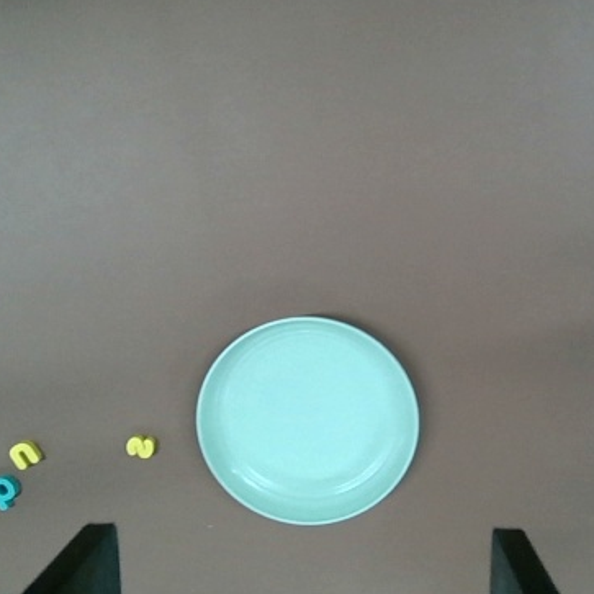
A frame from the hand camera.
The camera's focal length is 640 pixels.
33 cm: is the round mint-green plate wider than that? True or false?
false

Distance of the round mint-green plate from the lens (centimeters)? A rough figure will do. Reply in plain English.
Estimated at 58 cm.

